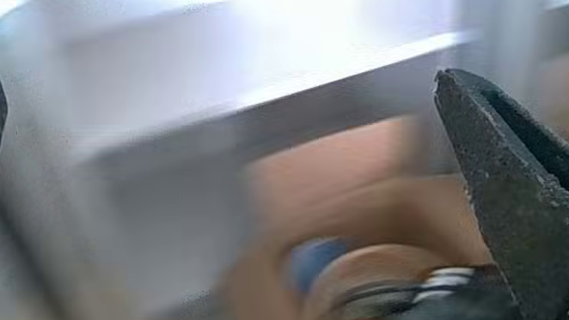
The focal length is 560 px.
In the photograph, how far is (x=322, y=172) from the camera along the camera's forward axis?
0.795 metres

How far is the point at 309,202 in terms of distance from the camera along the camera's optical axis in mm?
822

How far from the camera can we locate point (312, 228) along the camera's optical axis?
0.852 m

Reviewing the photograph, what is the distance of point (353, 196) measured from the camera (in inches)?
33.14

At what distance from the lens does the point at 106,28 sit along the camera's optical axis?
846mm

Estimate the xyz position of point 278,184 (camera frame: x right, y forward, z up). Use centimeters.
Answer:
(-1.1, 78.2, -3.4)

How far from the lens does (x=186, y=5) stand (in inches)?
34.95

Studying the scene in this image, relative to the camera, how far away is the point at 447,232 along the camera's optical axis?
2.661 feet

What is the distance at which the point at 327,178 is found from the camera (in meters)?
0.806

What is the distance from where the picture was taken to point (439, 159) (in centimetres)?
86.6
